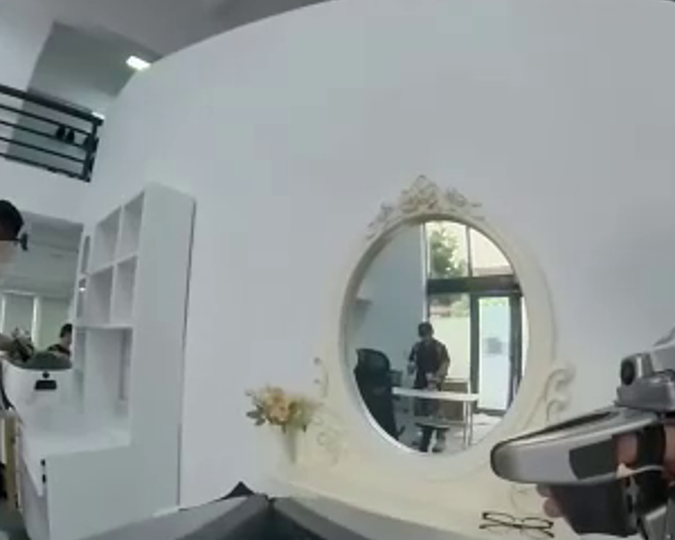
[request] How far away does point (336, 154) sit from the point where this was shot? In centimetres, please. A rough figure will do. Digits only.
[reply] 111
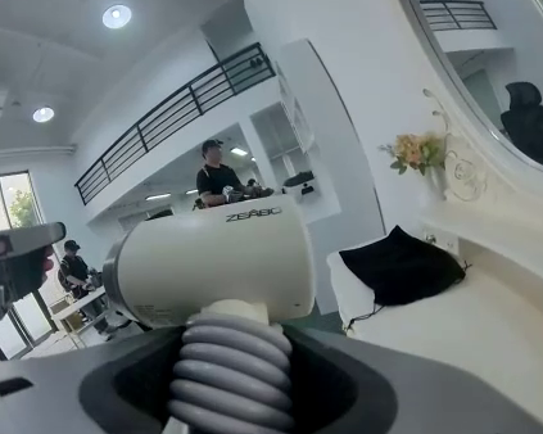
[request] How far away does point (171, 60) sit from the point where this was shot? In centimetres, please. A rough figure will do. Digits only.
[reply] 324
